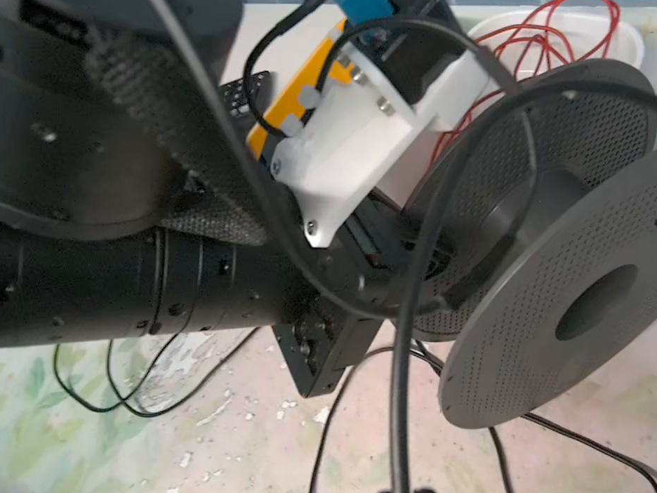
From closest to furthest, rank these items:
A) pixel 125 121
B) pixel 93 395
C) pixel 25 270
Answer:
pixel 125 121 → pixel 25 270 → pixel 93 395

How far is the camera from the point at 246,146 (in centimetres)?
12.1

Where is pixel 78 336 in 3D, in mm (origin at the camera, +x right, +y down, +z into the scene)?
(-75, 26, 161)

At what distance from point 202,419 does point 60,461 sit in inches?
6.17

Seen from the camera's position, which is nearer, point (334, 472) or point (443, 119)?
point (443, 119)

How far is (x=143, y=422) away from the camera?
47.6cm

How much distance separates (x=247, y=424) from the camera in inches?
16.64

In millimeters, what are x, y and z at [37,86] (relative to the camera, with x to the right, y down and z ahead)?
(-54, -29, 101)

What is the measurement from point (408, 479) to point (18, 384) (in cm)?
61.4

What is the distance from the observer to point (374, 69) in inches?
6.33

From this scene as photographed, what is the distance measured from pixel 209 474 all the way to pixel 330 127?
0.333 meters

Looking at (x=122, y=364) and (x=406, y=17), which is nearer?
(x=406, y=17)

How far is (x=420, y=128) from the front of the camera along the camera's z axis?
0.174 meters

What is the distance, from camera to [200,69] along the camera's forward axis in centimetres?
10.3

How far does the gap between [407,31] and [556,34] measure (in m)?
0.333

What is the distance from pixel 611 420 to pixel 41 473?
0.511 m

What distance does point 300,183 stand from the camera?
0.193m

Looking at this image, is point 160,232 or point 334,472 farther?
point 334,472

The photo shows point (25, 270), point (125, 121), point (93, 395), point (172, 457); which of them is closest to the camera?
point (125, 121)

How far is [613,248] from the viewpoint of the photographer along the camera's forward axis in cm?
19.9

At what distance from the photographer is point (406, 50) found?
16.0 cm

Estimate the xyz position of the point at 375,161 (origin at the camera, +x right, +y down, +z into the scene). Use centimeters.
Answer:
(1.9, -3.0, 17.7)

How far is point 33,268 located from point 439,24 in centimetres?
13.9
